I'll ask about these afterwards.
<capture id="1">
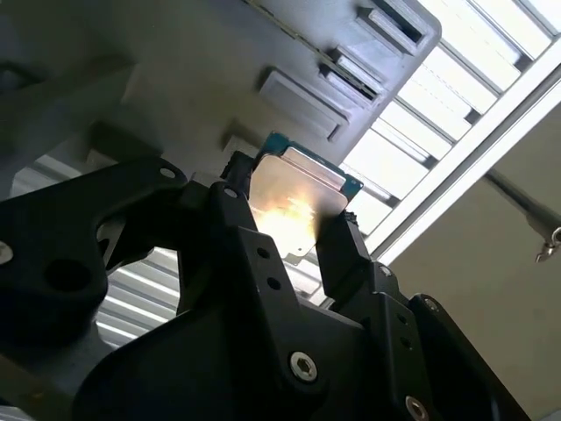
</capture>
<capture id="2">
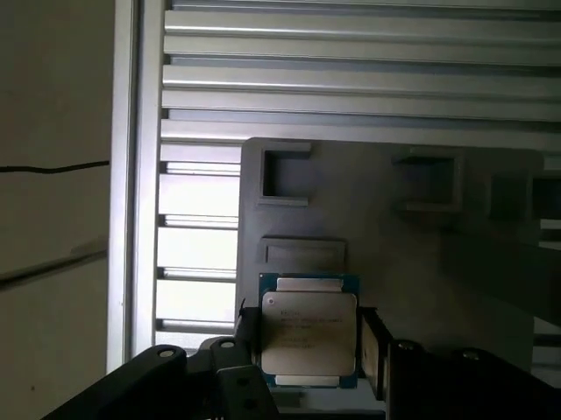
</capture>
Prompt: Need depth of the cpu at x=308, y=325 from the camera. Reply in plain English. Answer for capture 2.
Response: Its depth is about 0.154 m.

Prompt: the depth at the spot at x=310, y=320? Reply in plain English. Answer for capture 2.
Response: Close to 0.153 m.

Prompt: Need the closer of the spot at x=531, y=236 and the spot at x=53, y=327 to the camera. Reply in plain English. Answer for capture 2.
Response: The spot at x=531, y=236 is nearer.

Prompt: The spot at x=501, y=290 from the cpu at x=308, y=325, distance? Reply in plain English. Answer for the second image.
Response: approx 0.102 m

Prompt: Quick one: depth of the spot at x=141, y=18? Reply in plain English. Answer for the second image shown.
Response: About 0.255 m from the camera.

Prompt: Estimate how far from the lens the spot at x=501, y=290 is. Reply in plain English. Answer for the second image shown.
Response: It's about 0.173 m away.

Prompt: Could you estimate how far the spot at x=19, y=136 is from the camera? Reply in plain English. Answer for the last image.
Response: It's roughly 1.081 m from the lens.

